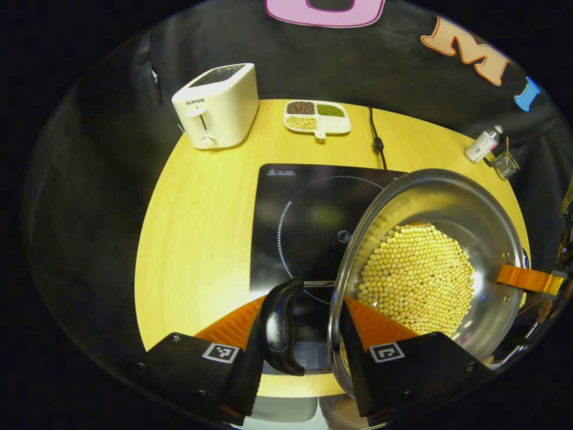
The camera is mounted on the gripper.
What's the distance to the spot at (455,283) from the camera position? 14.8 centimetres
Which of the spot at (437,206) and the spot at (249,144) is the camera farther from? the spot at (249,144)
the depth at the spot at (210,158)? 35.9 centimetres
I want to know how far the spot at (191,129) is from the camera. 29.7 centimetres
